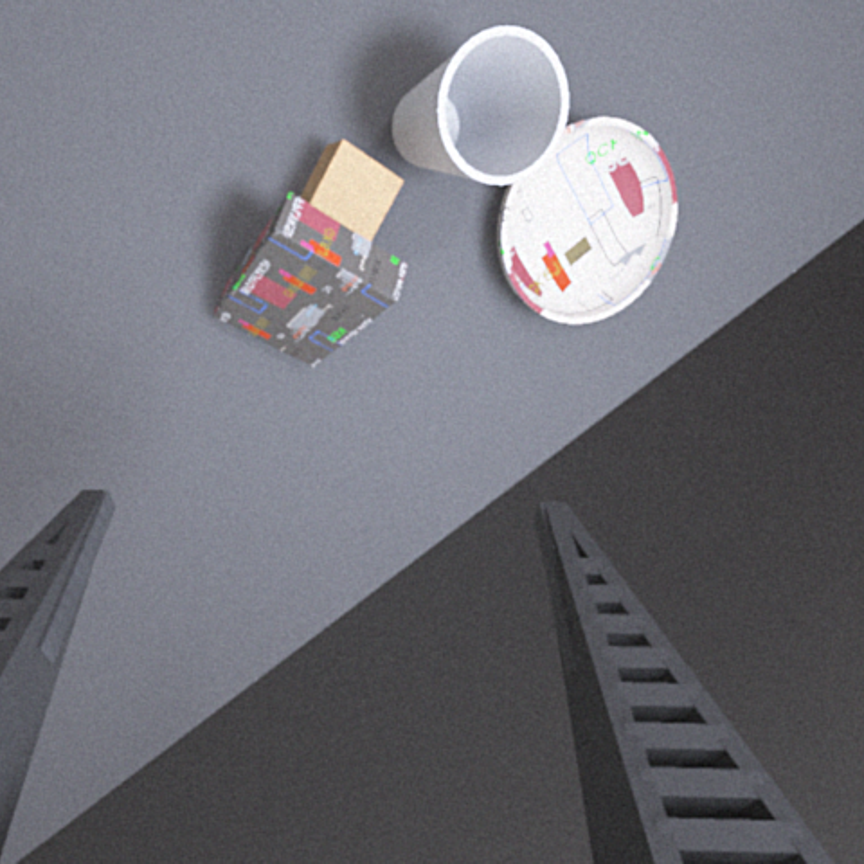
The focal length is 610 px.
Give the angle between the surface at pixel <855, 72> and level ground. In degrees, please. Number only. 0
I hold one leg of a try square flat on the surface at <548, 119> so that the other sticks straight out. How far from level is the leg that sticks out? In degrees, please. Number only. 5
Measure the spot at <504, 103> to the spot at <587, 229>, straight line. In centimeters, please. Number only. 13.2
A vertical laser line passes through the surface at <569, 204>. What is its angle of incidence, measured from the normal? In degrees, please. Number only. 0
